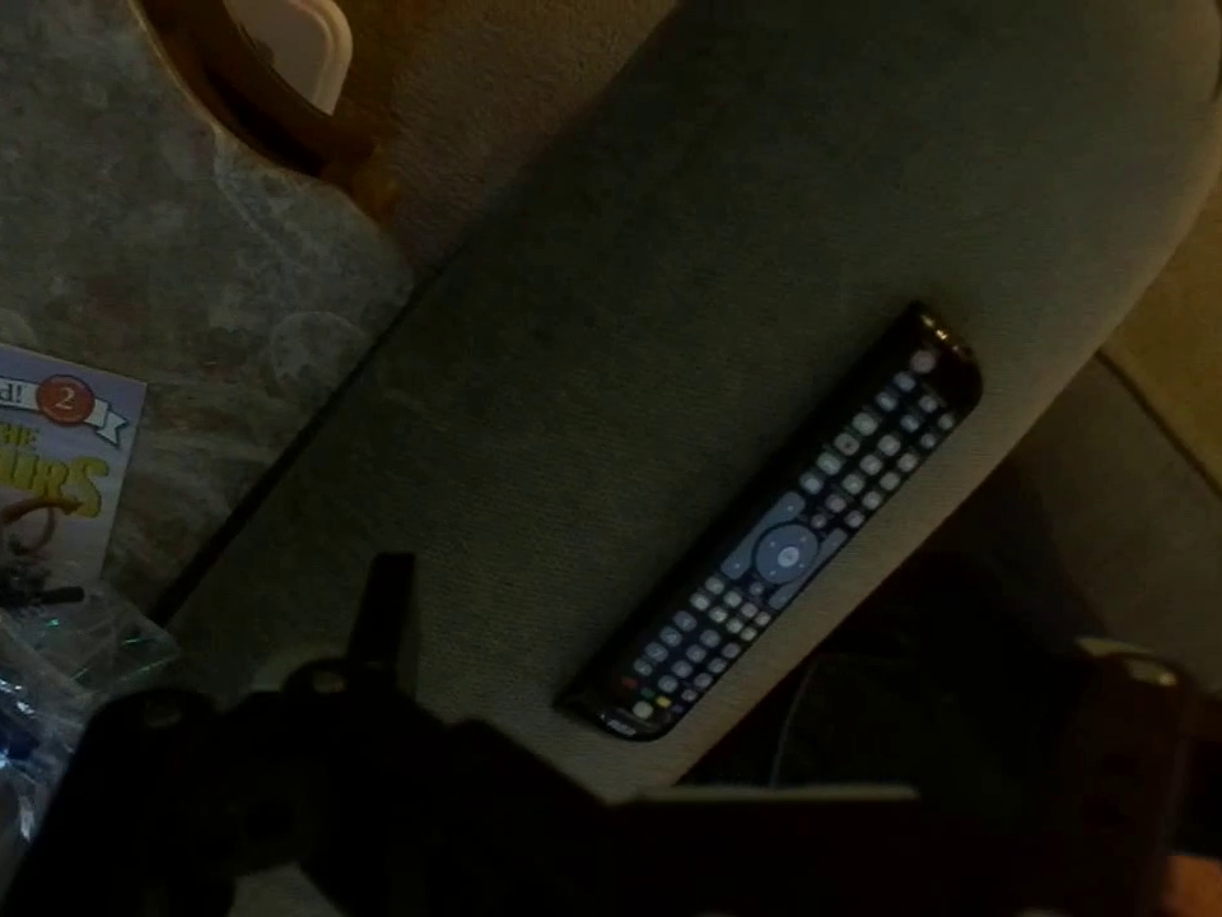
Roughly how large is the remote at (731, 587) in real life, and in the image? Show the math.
Actual size: about 20.2 cm
Edges: (604, 727), (959, 339)
Size in pixels = sqrt((959 - 604)^2 + (727 - 339)^2) = 526 px
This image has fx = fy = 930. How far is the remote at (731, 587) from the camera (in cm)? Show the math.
Depth = focal length * actual size / size in pixels = 930 * 20.2 / 526 = 35.7 cm
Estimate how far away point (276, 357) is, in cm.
46.8
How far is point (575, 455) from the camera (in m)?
0.372
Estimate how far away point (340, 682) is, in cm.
11.4
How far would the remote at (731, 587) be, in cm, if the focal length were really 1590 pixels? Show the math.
Depth = focal length * actual size / size in pixels = 1590 * 20.2 / 526 = 61.1 cm
